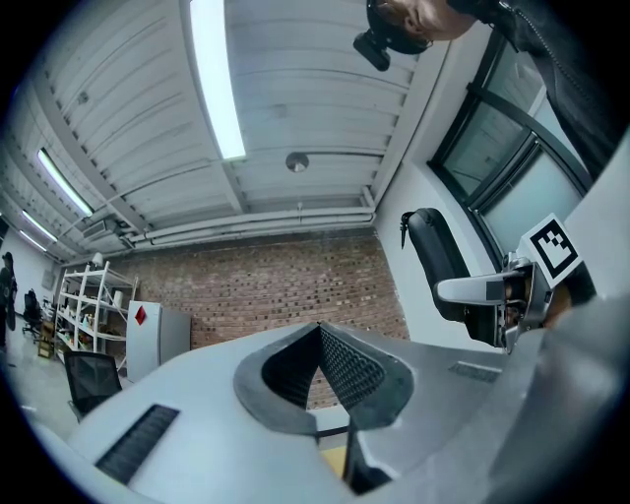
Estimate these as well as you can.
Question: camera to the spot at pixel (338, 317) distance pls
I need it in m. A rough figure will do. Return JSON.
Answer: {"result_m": 1.62}

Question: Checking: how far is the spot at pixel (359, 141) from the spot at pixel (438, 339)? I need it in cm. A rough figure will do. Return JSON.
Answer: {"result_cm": 221}

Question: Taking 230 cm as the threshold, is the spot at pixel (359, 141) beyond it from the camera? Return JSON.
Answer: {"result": false}

